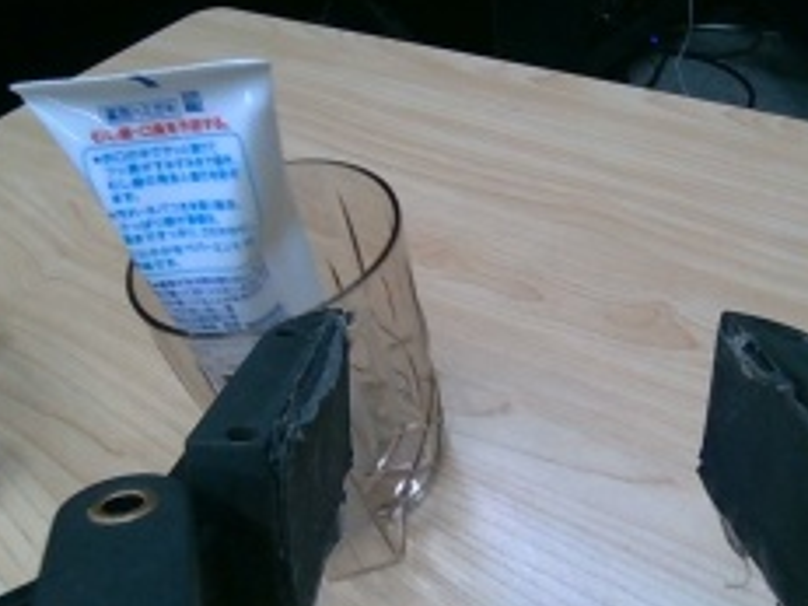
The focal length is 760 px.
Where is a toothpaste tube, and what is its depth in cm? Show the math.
Pixel: (166, 134)
Opposite edges: (142, 76), (204, 335)
Apparent size = √((204 - 142)² + (335 - 76)²) = 266 px
Physical size ≈ 6.4 cm
Distance from the camera = focal length × physical size / apparent size = 760 × 6.4 / 266 = 18.3 cm
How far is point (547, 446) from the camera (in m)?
0.271
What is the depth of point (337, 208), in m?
0.243
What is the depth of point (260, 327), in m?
0.197
